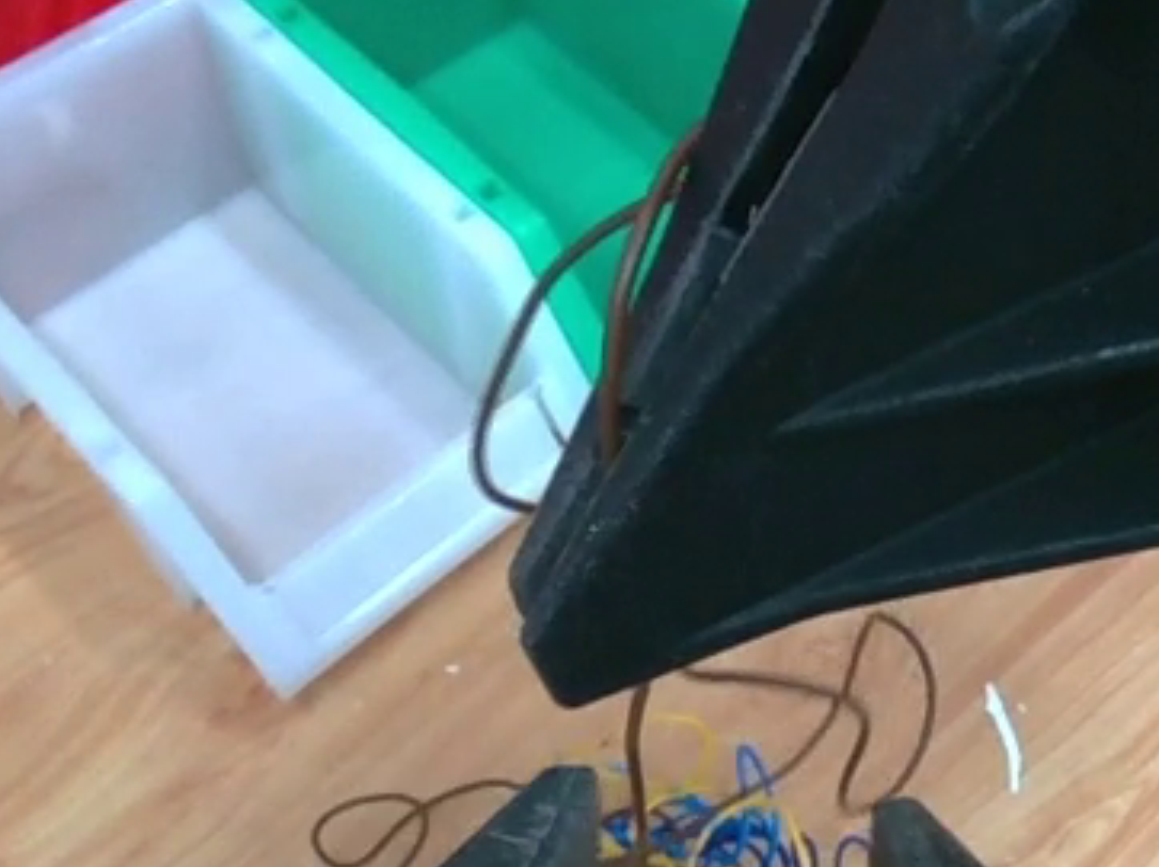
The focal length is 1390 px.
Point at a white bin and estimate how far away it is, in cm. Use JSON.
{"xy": [216, 276], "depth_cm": 44.9}
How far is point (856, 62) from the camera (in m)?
0.108
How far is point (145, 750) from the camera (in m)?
0.383
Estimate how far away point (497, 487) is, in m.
0.381
